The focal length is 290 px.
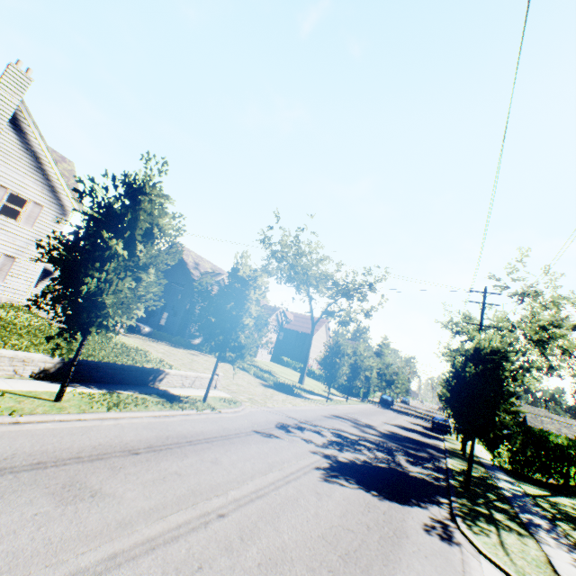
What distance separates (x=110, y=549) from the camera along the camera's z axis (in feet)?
12.5

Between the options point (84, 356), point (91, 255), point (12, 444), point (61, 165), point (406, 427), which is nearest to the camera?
point (12, 444)

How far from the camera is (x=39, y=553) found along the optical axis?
136 inches

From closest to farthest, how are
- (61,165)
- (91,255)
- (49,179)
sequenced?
1. (91,255)
2. (49,179)
3. (61,165)

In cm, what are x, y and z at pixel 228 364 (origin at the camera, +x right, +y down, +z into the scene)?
(-599, 761, 2881)

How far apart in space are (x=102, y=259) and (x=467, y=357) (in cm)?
1444

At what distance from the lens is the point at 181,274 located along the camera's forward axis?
34.7 m

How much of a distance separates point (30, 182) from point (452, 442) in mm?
36236

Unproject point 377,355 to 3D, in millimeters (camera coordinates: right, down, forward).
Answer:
(21455, 16064, 69000)

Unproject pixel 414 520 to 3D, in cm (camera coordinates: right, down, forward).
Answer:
(324, 596, 738)

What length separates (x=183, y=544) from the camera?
14.0 feet

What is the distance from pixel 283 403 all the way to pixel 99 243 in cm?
1500

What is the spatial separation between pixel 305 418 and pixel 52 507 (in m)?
13.9

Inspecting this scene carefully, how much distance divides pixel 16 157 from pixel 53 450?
18629mm

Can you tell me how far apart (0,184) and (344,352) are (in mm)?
27494

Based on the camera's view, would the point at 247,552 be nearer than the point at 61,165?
Yes

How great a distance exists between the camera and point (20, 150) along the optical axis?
54.3 feet

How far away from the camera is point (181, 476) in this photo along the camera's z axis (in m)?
6.19

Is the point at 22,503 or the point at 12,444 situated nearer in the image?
the point at 22,503

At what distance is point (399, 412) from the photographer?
41.6 m

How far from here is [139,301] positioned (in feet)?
28.7

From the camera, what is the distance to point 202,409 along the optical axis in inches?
453

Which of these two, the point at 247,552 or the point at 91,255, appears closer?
the point at 247,552
